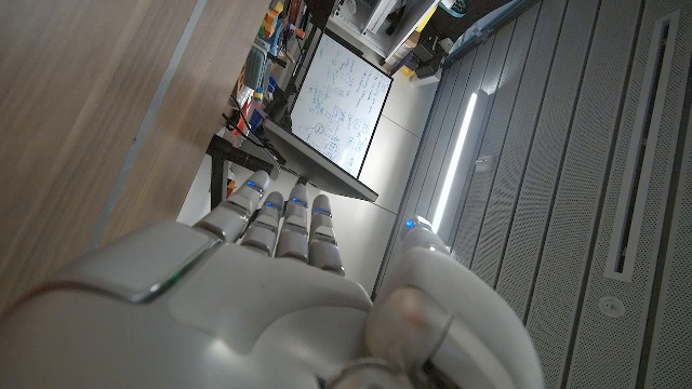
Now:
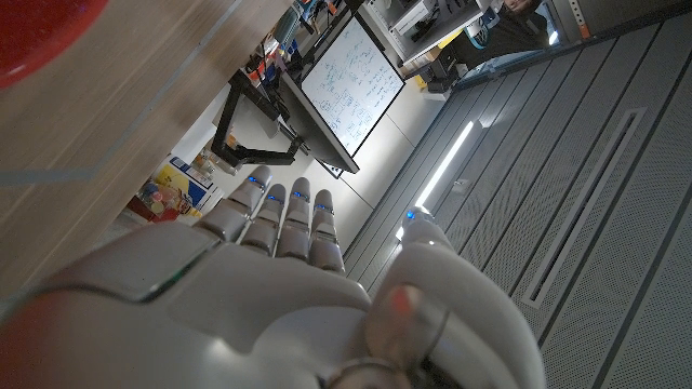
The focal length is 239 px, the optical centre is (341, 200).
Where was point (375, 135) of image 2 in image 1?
[377, 140]
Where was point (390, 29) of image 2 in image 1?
[363, 32]
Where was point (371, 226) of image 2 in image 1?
[399, 233]
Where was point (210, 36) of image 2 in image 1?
[149, 122]
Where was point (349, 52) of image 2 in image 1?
[329, 68]
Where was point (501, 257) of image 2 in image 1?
[559, 230]
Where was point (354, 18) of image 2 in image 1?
[324, 35]
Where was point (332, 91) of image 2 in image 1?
[322, 112]
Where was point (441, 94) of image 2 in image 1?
[433, 76]
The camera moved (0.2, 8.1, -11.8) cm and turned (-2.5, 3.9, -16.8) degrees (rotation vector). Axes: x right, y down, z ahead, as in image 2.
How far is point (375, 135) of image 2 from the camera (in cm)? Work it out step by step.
Same point in image 1: (377, 140)
Lens distortion: small
Corrected for the turn = (377, 140) rotated by (2.5, -3.9, 16.8) degrees = (378, 140)
Disparity in y = 140 − 135 = 5 px, too small to triangulate
Depth ≈ 265.2 cm
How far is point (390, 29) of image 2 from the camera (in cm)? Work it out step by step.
Same point in image 1: (363, 32)
Lens distortion: small, but non-square pixels can throw off triangulation
Depth ≈ 230.0 cm
